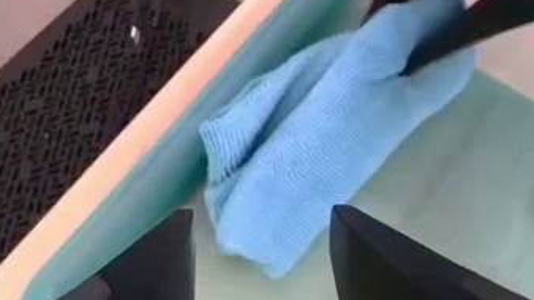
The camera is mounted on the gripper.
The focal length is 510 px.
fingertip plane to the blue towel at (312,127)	11 cm
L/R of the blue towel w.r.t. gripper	Right
